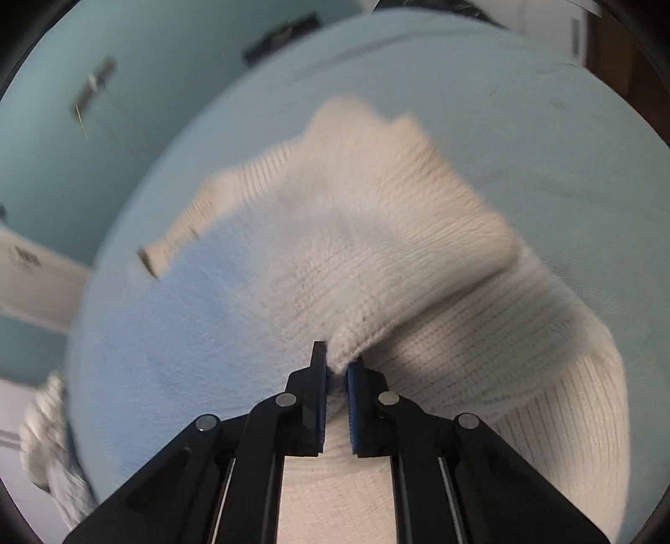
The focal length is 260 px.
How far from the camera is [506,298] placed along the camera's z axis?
116mm

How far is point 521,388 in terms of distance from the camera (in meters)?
0.106

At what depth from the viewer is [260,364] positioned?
16.3 centimetres

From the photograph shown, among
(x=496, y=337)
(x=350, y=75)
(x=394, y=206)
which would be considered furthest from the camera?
(x=350, y=75)

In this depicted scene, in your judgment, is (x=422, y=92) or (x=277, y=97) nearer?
(x=422, y=92)

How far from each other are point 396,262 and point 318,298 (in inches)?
2.07

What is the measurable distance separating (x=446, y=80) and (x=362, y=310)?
27.7 cm

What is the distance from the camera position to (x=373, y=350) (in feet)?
0.425

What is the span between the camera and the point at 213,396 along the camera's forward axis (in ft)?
0.552

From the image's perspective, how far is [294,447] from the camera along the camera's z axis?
0.069m

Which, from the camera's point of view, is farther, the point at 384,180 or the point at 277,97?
the point at 277,97

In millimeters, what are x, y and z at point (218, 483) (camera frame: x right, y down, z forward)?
(-33, 58, 51)

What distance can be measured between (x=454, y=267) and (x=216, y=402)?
0.609 ft

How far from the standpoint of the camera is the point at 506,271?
0.117 metres

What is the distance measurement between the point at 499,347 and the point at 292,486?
6.47 inches

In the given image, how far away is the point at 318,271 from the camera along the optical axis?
0.168m

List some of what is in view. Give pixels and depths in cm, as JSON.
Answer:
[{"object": "sweater", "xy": [377, 209], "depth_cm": 16.8}]

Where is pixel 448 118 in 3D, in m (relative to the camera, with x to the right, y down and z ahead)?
(0.108, -0.155, 0.188)
